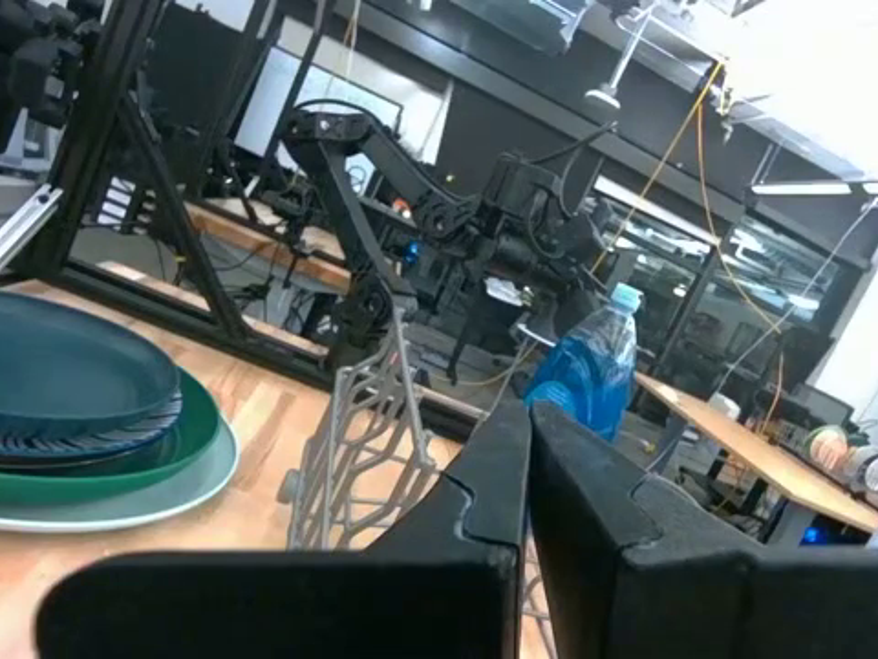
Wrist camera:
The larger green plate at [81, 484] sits 0.335 m from the gripper's fingertips.
